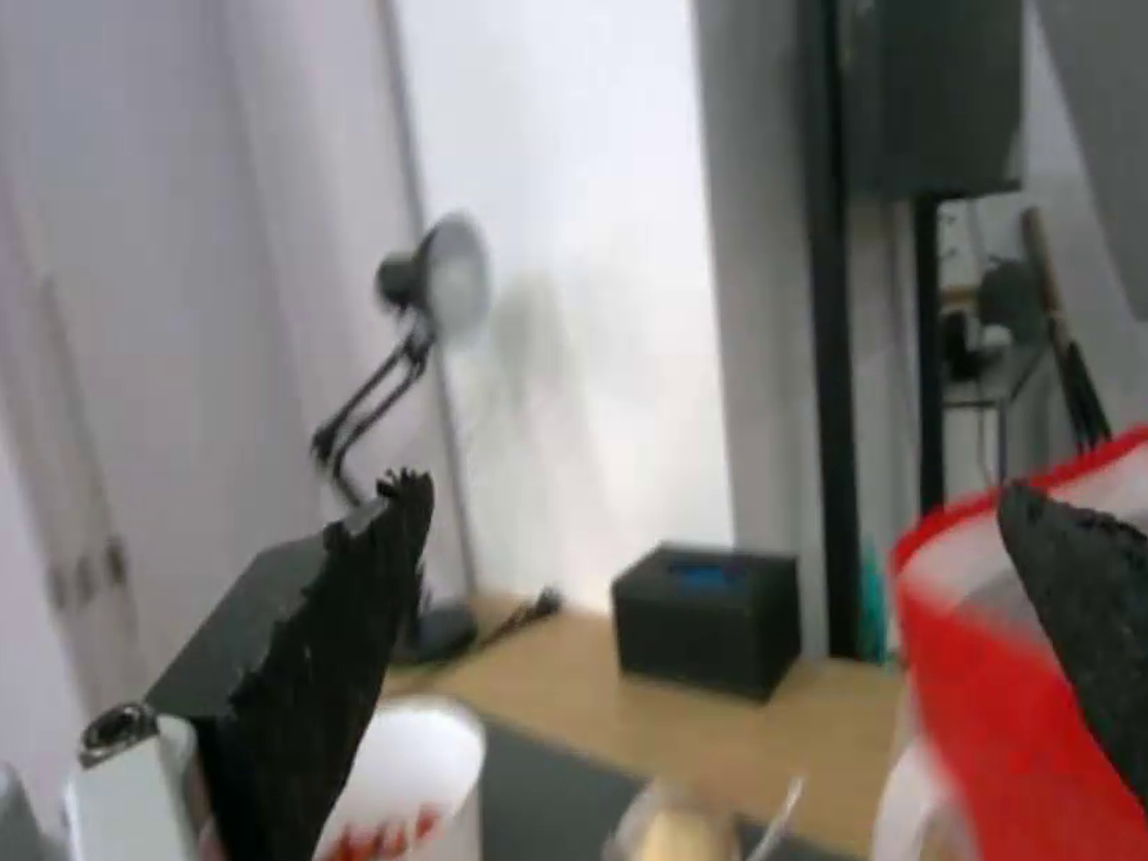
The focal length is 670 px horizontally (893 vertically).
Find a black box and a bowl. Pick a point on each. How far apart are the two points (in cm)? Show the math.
Black box: at (703, 617), depth ≈ 76.7 cm
Bowl: at (422, 748), depth ≈ 61.5 cm
Gap across the image ≈ 27.8 cm
Depth gap = 76.7 - 61.5 = 15.2 cm
Total distance = √(gap across the image² + depth gap²) = √(27.8² + 15.2²) = 31.7 cm
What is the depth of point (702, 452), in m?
0.88
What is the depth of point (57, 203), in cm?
98.1
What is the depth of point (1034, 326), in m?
2.34
